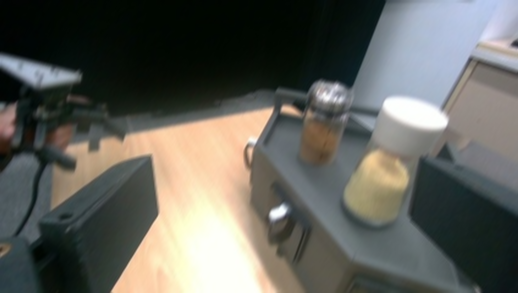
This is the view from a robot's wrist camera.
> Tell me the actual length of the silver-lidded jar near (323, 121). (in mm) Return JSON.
{"result_mm": 135}
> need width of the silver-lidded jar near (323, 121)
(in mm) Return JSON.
{"result_mm": 65}
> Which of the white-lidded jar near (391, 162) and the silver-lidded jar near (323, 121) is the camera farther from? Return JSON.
{"result": "silver-lidded jar"}
